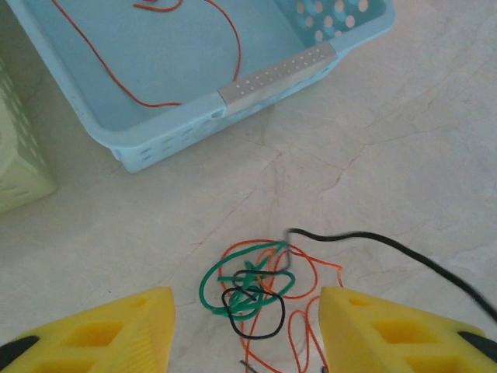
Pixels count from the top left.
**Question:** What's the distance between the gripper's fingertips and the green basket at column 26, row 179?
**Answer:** 13.9 centimeters.

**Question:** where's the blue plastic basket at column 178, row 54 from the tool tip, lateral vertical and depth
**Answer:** Left 5.3 centimeters, up 6.1 centimeters and forward 20.1 centimeters.

